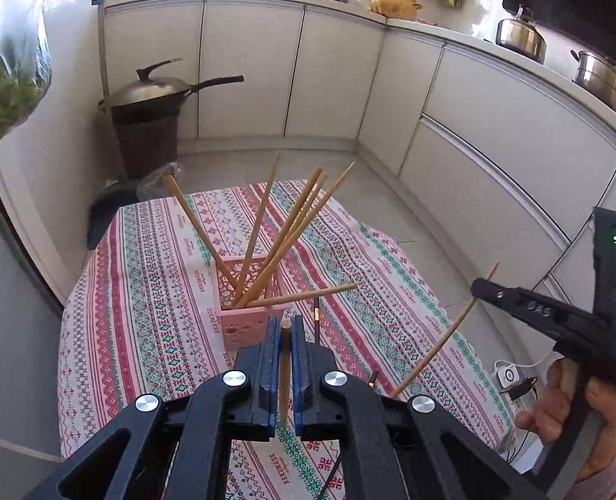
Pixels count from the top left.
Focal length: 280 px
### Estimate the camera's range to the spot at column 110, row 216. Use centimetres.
74.6 centimetres.

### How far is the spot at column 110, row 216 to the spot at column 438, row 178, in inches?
45.7 inches.

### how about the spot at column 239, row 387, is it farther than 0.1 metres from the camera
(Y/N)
N.

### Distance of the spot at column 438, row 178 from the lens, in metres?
0.949 metres.

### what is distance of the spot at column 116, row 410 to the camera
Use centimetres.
23.6 centimetres.

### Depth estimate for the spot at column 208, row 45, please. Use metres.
0.828 metres.

